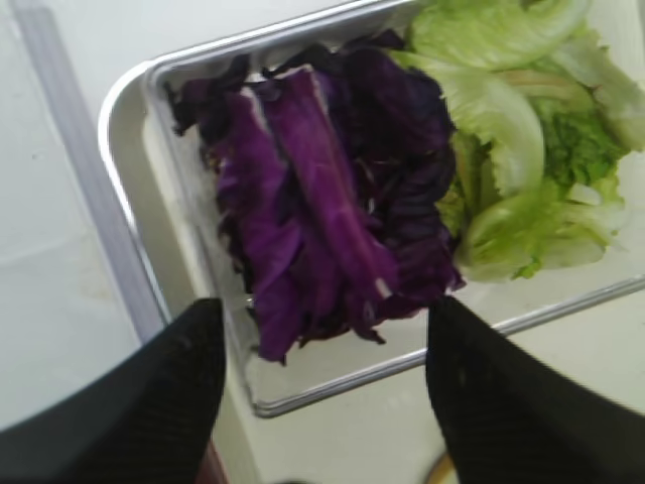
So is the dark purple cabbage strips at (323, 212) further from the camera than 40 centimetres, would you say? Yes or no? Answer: No.
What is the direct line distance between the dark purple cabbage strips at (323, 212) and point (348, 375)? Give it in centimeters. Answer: 6.4
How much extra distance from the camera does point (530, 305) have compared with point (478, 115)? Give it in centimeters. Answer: 5.3
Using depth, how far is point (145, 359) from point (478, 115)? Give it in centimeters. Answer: 15.5
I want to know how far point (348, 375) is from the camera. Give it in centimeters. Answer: 19.2
